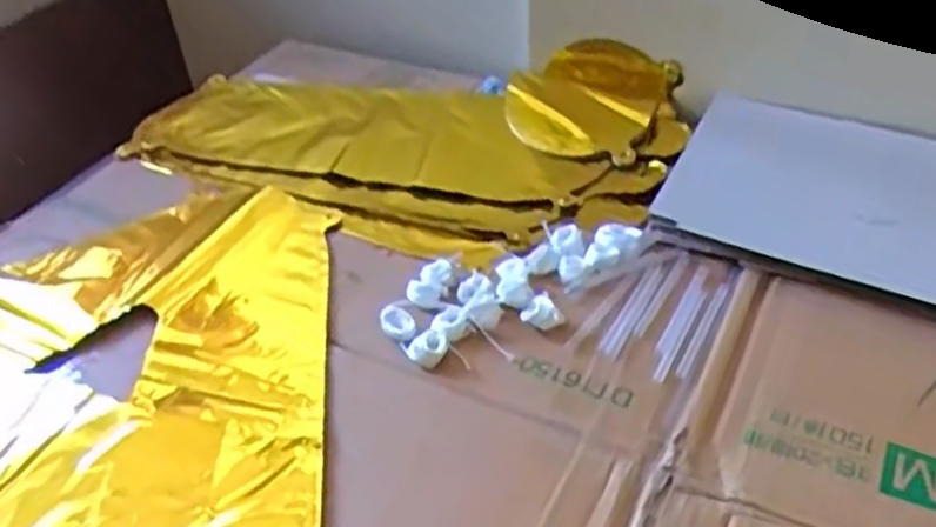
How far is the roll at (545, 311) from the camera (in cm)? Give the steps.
Opposite edges: (535, 296), (556, 327)
Real size ~ 2.2 cm
Apparent size = sqrt((556 - 535)**2 + (327 - 296)**2) = 37 px
Focal length ~ 870 px
Distance = focal length * real size / apparent size = 870 * 2.2 / 37 = 51.7 cm
